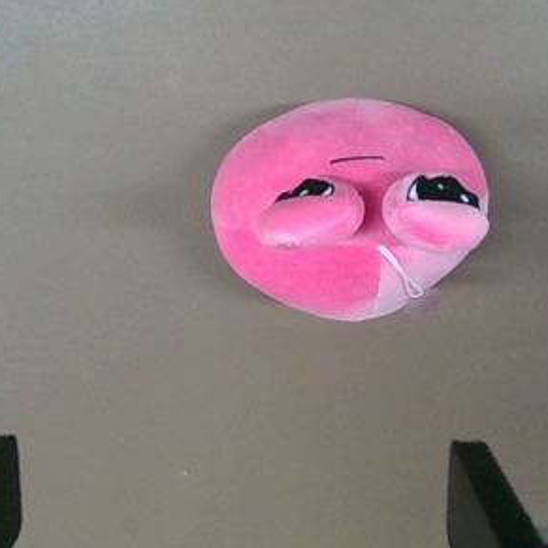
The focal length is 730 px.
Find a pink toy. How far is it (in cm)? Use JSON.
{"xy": [347, 202], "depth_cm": 40.0}
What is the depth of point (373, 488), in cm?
63.2
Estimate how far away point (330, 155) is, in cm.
45.8
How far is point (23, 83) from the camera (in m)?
0.571
